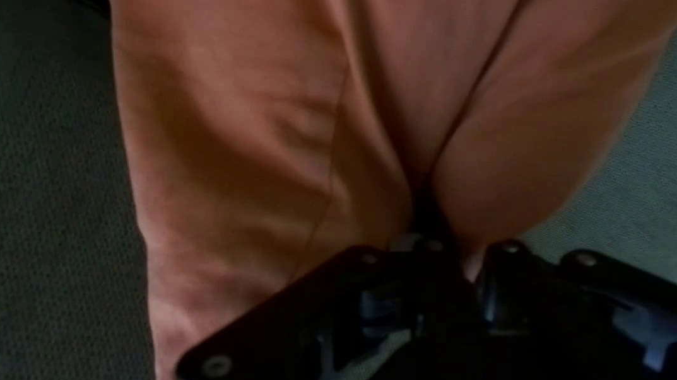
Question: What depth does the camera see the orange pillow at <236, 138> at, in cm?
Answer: Around 16.8 cm.

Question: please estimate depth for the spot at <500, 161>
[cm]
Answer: Around 15.1 cm.

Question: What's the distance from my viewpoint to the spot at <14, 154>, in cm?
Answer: Around 27.6 cm.

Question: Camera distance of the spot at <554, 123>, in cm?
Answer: Around 14.9 cm.

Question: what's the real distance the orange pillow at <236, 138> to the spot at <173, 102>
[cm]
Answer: Around 2.7 cm.

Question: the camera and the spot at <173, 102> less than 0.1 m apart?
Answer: Nope.

